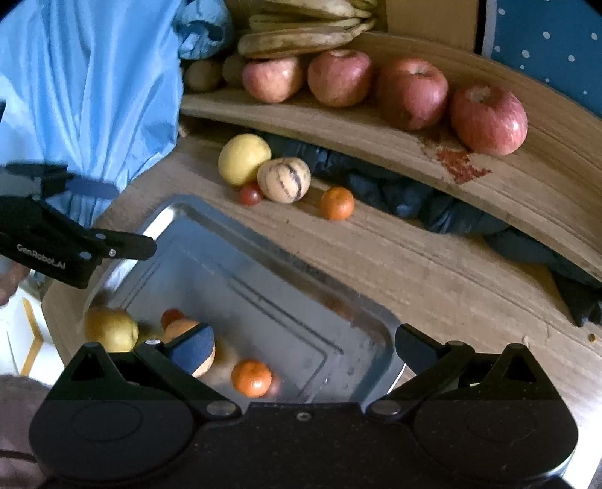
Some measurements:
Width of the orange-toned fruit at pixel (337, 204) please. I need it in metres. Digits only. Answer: 0.031
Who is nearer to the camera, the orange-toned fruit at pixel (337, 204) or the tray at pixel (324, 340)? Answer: tray
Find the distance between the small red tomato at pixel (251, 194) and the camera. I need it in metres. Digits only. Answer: 0.281
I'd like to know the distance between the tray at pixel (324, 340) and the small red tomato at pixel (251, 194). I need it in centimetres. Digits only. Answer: 16.3
